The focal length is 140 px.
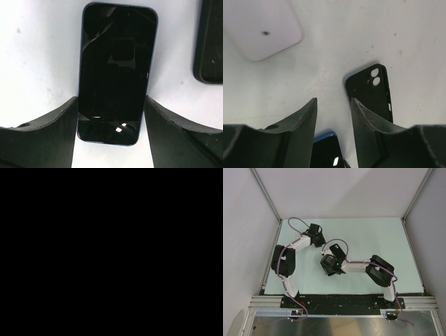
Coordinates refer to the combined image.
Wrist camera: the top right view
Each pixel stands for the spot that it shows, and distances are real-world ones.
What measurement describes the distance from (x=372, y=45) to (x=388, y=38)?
0.033 m

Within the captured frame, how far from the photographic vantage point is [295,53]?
17.1 cm

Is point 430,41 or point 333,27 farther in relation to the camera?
point 430,41

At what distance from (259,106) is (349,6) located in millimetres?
175

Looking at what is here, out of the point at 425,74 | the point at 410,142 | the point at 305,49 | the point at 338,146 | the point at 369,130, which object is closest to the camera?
the point at 410,142

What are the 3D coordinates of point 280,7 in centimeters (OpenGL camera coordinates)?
(-5.7, 8.1, -14.4)

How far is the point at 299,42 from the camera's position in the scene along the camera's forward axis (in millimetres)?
168

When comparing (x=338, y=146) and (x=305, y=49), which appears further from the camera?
(x=338, y=146)

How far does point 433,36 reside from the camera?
25.6 centimetres

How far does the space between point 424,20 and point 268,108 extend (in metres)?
0.290

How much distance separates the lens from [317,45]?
0.177 m

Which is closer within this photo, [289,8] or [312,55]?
[289,8]

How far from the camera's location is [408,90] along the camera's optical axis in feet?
0.920

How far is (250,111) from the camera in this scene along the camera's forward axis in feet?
0.570

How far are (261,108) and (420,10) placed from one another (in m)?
0.289

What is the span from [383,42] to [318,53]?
0.109 meters

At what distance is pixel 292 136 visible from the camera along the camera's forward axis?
0.064m

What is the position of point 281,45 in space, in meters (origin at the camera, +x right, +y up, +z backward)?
(-0.062, 0.044, -0.157)

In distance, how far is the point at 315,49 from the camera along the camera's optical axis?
178 mm

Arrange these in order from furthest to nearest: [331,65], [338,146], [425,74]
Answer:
[425,74]
[338,146]
[331,65]

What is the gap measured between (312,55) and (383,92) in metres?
0.146

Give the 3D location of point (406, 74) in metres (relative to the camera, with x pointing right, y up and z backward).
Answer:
(0.139, 0.019, -0.262)

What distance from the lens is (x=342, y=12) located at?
17.5 cm
